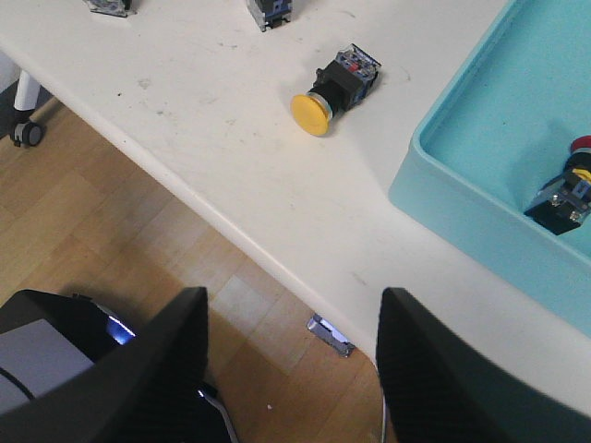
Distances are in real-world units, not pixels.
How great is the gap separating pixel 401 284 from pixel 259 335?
36.88 inches

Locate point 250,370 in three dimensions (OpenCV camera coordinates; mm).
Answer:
(-110, 421, 1202)

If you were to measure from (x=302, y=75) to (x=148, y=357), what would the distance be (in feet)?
1.19

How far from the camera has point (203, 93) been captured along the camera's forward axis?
39.8 cm

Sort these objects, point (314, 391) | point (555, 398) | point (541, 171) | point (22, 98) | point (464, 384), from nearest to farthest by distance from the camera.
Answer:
point (464, 384) < point (555, 398) < point (541, 171) < point (22, 98) < point (314, 391)

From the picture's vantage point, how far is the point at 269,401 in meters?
1.19

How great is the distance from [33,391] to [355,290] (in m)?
0.53

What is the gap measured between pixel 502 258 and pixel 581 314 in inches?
2.55

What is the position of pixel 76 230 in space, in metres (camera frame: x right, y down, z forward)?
(-0.518, 0.047, 1.096)

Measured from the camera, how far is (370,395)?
119.4 cm

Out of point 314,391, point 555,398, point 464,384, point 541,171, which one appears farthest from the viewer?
point 314,391

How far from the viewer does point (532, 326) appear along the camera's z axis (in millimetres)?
350

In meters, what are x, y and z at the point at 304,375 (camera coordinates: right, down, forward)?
(0.031, 0.435, 1.205)

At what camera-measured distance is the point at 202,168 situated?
1.235ft

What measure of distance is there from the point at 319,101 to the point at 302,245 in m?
0.12

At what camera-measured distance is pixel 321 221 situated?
0.37 metres

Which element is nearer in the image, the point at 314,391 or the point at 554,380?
the point at 554,380

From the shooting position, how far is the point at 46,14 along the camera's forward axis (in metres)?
0.41

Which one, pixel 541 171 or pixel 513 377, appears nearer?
pixel 513 377

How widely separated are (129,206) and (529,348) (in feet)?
3.24

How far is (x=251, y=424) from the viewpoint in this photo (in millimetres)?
1173

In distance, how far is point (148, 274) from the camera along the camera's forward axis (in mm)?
1091

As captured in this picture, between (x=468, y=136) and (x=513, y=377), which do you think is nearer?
(x=513, y=377)
